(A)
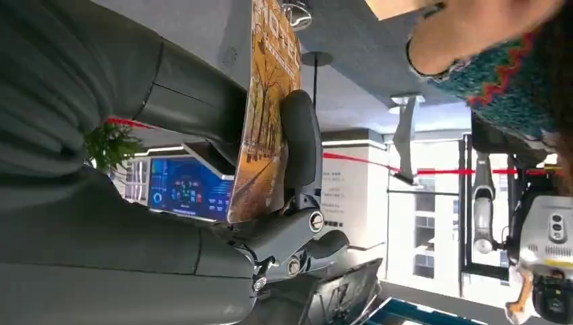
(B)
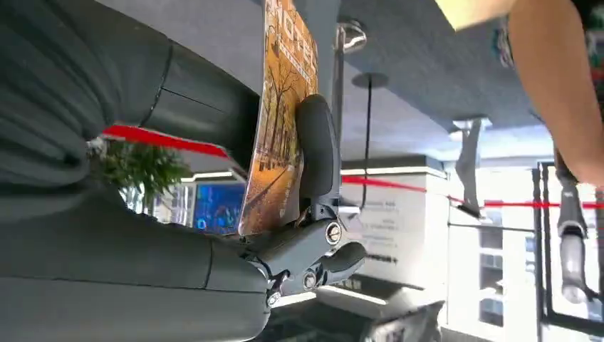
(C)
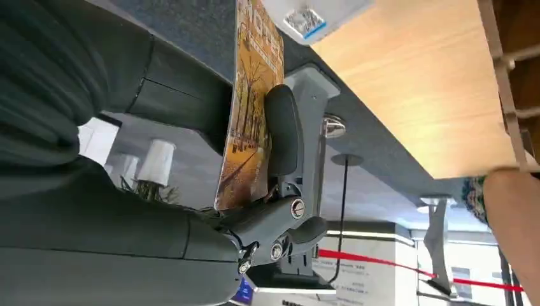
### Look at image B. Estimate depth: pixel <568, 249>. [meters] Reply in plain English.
I'd say 1.42 m.

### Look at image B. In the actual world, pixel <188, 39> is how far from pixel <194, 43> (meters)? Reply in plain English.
Looks like 0.06 m.

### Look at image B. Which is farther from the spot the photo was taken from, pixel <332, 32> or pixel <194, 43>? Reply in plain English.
Farther: pixel <194, 43>

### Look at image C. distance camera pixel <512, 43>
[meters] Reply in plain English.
Close to 0.09 m.

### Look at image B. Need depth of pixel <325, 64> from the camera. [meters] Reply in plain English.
Maybe 1.34 m.

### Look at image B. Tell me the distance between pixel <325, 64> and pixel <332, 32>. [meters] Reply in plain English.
That's roughly 0.15 m.

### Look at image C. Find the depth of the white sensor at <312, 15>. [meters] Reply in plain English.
The depth is 0.18 m.

